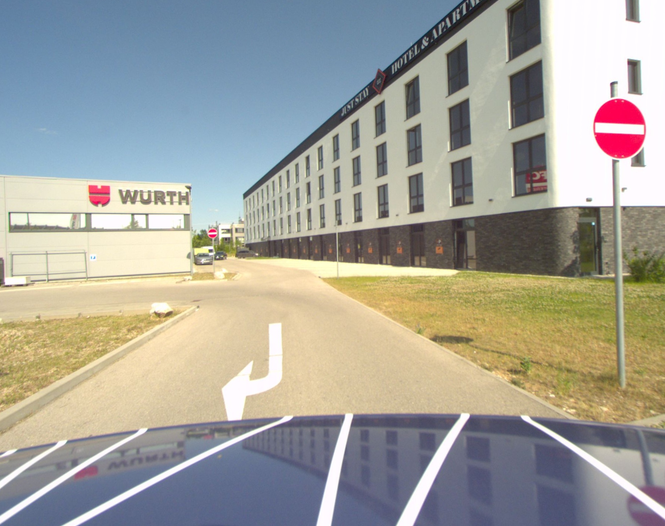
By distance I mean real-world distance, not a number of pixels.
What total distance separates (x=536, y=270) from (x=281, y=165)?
43220 millimetres

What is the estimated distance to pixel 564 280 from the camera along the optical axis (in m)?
13.4

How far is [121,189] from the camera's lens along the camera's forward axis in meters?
23.9

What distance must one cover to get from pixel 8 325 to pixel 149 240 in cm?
1532

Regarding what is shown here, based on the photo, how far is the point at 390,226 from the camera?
25.1 m

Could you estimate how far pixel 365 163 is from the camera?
27.9m

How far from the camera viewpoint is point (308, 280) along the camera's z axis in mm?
18264

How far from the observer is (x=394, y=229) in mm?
24587

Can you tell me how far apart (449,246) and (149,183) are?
68.1ft

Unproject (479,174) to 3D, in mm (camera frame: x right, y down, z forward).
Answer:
(7670, -4555, 17063)

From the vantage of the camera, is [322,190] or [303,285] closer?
[303,285]

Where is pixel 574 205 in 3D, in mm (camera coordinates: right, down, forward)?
(9833, -2310, 13250)

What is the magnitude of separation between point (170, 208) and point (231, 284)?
10694 millimetres

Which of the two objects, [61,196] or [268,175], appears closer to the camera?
[61,196]

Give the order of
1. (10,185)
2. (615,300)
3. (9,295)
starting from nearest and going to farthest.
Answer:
(615,300)
(9,295)
(10,185)

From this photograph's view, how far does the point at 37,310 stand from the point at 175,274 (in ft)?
40.7

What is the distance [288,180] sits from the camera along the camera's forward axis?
4895 cm

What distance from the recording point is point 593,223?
13.6 metres

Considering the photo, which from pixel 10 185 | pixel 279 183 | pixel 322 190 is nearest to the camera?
pixel 10 185

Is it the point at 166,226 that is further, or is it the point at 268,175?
the point at 268,175

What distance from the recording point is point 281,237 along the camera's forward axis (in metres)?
53.1

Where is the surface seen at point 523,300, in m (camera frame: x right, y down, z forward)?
(5.07, 0.98, 8.86)

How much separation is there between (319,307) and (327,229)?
26323 millimetres
